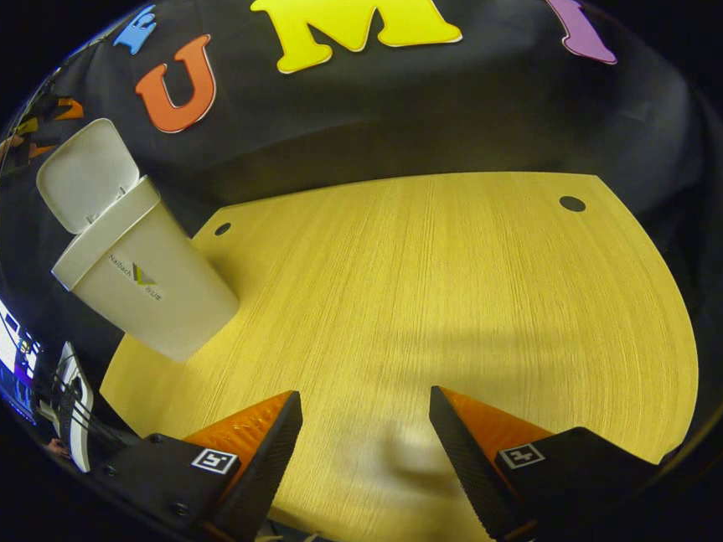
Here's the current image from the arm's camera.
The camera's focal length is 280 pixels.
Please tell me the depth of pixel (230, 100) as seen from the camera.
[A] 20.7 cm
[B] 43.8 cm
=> [B] 43.8 cm
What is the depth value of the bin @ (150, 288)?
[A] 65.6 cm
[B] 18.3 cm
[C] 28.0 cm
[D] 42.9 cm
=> [C] 28.0 cm
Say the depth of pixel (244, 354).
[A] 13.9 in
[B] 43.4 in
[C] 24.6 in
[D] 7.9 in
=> [A] 13.9 in
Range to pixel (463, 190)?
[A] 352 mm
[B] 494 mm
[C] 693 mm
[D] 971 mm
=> [B] 494 mm
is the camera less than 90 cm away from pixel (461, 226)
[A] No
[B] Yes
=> [B] Yes
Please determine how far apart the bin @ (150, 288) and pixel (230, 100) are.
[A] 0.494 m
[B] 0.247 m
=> [A] 0.494 m
